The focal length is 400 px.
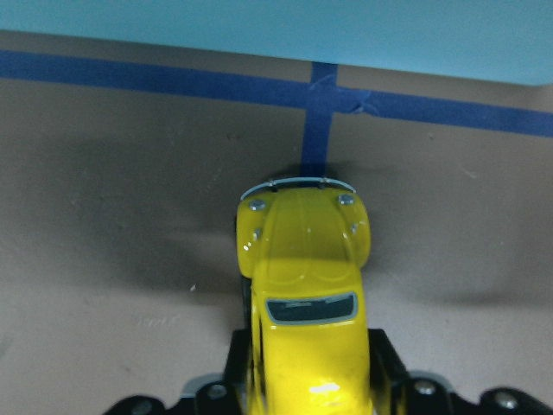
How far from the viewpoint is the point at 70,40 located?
145 millimetres

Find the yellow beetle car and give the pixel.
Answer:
[306, 294]

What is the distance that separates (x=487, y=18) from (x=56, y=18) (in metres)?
0.134

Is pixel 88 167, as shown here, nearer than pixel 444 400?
No

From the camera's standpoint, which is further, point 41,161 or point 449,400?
point 41,161

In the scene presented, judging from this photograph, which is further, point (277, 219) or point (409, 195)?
point (409, 195)

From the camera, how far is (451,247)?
17.0 centimetres

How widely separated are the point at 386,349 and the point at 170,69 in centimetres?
12.6

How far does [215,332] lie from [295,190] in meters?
0.069

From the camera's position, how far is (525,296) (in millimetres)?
177

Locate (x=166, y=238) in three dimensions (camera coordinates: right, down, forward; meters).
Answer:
(-0.046, 0.013, 0.159)

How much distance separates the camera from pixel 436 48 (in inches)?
5.18

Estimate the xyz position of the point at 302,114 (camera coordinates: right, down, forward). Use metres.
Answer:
(0.008, -0.036, 0.157)

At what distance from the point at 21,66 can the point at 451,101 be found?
16.6cm

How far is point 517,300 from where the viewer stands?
176 millimetres

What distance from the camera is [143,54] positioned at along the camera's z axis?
149 millimetres

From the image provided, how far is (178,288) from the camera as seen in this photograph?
0.161m

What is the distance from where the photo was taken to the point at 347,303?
0.418ft
